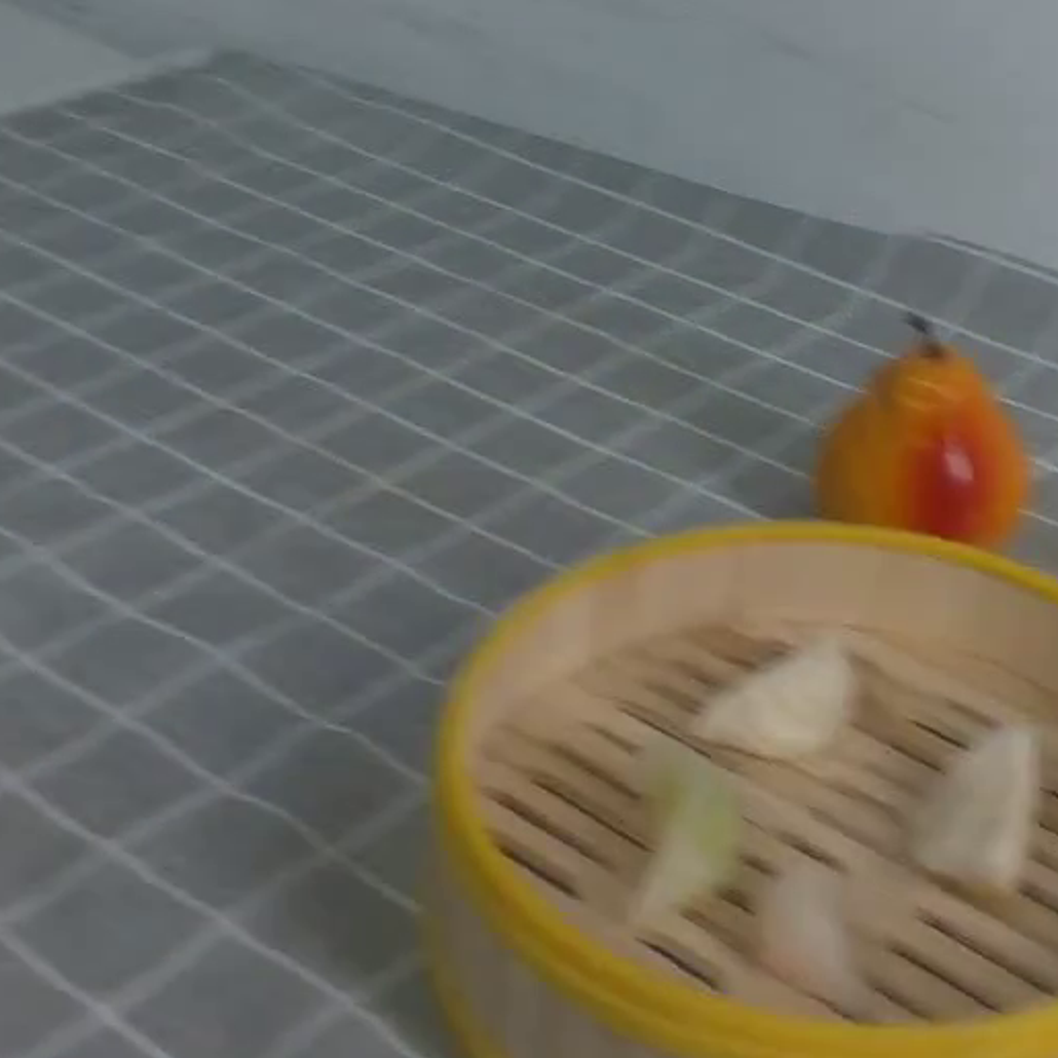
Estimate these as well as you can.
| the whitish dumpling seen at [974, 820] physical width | 1.1 in |
